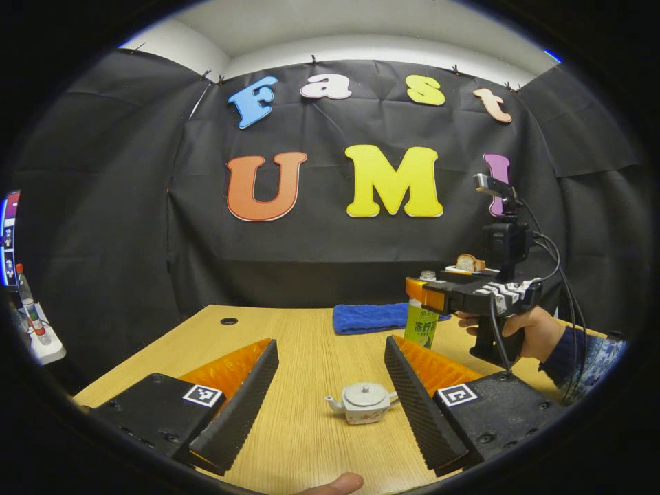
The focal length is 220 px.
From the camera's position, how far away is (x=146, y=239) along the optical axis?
0.592 m

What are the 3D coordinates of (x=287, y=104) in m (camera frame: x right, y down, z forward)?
(-0.189, -0.718, 0.763)

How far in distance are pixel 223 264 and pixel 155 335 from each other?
42.6cm

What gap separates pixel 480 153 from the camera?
66.0cm

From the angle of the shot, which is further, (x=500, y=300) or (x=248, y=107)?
(x=248, y=107)

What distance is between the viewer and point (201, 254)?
0.724m

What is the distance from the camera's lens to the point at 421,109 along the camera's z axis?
2.307 ft

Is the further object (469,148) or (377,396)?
(469,148)

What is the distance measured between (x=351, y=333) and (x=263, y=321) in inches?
10.02

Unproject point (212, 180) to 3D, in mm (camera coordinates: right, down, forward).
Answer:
(-458, -298, 733)

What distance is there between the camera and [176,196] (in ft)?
2.285

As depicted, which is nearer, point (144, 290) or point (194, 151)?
point (144, 290)

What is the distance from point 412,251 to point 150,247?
3.039ft

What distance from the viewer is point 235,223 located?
719 mm

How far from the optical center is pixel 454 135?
0.683m

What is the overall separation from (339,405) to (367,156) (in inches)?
30.91

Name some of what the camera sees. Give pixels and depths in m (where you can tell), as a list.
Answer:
- red-capped bottle (27, 300)
- small white teapot (362, 404): 0.183 m

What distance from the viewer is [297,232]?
2.313 feet
